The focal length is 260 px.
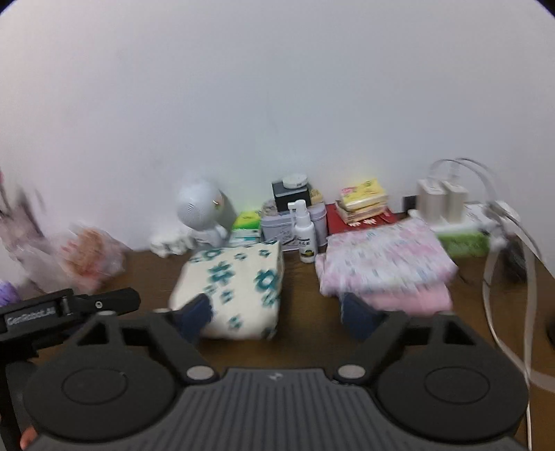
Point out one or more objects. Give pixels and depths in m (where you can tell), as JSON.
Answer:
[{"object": "crinkled clear plastic bag", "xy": [92, 256]}, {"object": "white spray bottle", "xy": [305, 231], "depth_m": 0.302}, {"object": "floral cloth", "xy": [236, 288]}, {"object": "grey tin", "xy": [280, 230], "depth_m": 0.323}]

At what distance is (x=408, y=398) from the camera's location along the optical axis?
42 mm

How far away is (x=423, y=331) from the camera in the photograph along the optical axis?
7.7cm

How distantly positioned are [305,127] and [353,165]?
9.1cm

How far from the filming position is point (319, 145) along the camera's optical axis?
35.2 cm

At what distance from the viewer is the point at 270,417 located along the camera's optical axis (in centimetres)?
4.1

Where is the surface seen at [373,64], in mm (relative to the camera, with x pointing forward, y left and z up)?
(279, -128, 232)

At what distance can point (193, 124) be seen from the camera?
34.3 cm

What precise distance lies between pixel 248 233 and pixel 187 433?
30.0 centimetres

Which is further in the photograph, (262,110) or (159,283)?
(159,283)

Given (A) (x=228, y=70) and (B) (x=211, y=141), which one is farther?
(B) (x=211, y=141)

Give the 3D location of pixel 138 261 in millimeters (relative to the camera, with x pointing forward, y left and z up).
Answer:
(478, 291, -53)

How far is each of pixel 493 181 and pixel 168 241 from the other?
58.3cm

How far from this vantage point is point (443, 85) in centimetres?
28.2

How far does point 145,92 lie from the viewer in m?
0.313

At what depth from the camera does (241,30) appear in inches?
10.30

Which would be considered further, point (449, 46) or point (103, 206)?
point (103, 206)

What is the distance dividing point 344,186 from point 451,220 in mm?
172
